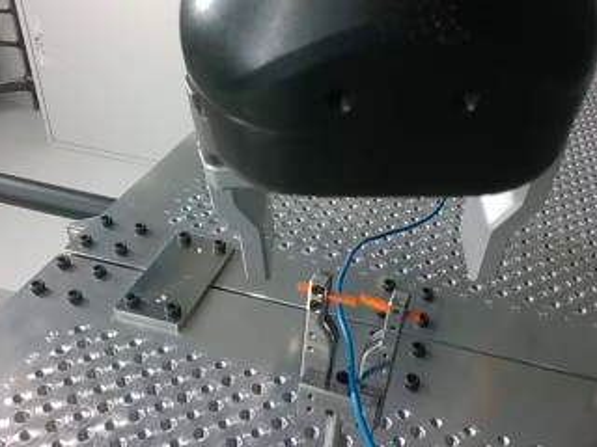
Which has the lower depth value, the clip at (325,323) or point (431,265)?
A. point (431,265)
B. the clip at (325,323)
B.
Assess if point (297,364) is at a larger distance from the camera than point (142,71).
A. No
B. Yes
A.
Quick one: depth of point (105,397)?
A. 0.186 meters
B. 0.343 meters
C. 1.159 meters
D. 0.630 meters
B.
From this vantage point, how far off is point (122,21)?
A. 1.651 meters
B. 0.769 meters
A.
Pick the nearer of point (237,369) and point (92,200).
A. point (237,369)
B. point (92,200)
A.
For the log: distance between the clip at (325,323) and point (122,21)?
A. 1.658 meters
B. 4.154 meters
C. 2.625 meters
A.
